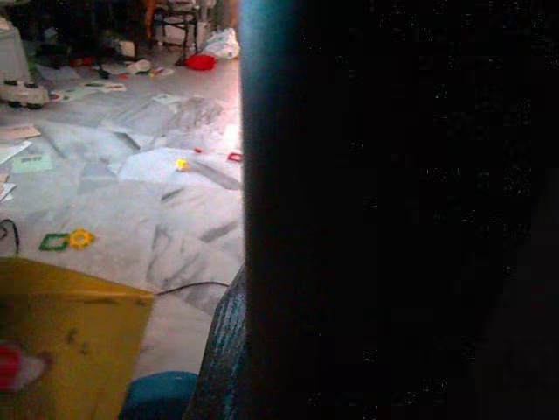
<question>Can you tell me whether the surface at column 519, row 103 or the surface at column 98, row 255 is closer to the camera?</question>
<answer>the surface at column 519, row 103</answer>
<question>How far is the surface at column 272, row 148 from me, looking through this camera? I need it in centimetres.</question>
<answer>5.3 centimeters</answer>
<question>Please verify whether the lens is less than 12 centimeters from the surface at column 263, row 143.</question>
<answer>yep</answer>
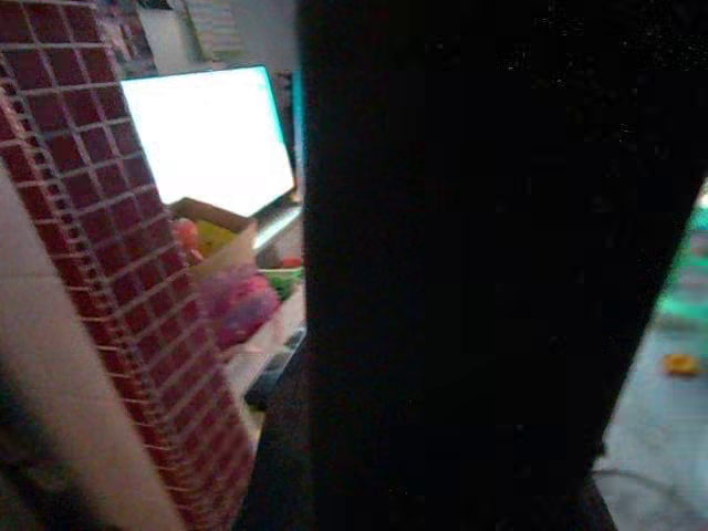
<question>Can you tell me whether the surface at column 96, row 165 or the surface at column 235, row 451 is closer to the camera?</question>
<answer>the surface at column 96, row 165</answer>
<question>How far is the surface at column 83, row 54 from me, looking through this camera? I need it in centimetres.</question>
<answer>60.7 centimeters</answer>
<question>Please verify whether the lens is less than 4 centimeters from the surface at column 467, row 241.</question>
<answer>nope</answer>
